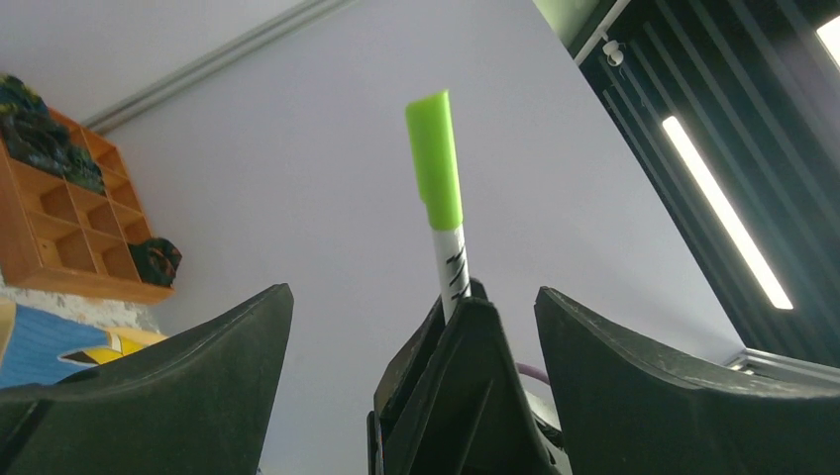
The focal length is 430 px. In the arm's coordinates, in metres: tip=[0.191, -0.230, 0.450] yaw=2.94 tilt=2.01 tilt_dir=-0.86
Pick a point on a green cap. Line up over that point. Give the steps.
Green cap: at (427, 113)
Where the gripper would land: (415, 295)
Error right in the image ≈ -0.043 m, ignoring height (the point only appears right of the landing spot because of the viewpoint)
Error up in the image ≈ -0.035 m, ignoring height (the point only appears above the landing spot because of the viewpoint)
Image right, in the arm's axes = (cos(yaw), sin(yaw)) = (cos(2.94), sin(2.94)) = (-0.980, 0.200)
Image up, in the arm's axes = (-sin(yaw), cos(yaw)) = (-0.200, -0.980)
Move = error right * image right + error up * image up = -0.043 * (-0.980, 0.200) + (-0.035) * (-0.200, -0.980) = (0.049, 0.026) m
Target = tip + move = (0.191, -0.230) + (0.049, 0.026) = (0.240, -0.204) m
Length of the move = sqrt(0.049^2 + 0.026^2) = 0.055 m
Lined up already (within 0.02 m)? 0.055 >= 0.02, so no
